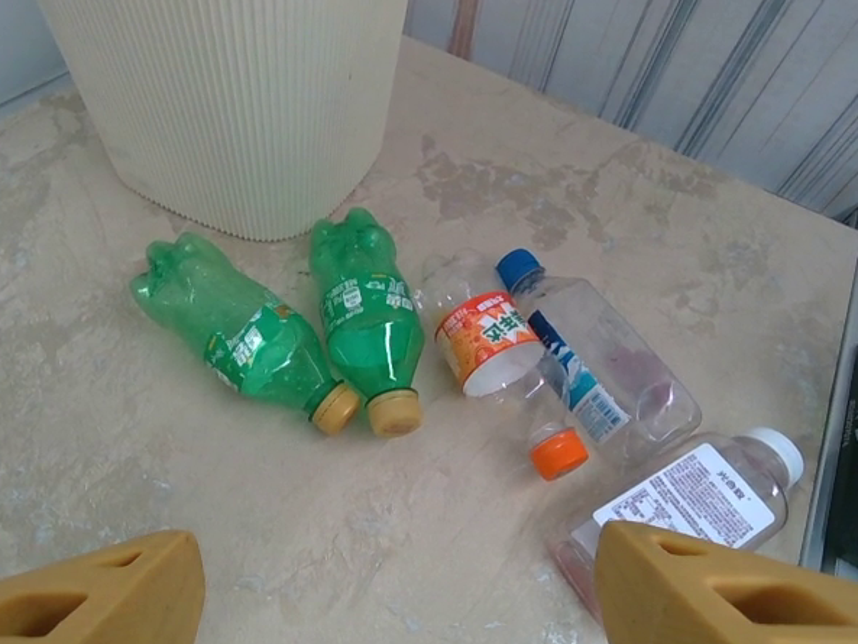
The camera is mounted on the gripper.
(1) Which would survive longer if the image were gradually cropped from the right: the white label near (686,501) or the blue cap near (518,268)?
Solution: the blue cap
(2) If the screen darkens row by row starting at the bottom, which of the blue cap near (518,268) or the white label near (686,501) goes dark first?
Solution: the white label
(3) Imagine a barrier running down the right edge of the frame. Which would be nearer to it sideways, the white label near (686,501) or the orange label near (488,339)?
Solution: the white label
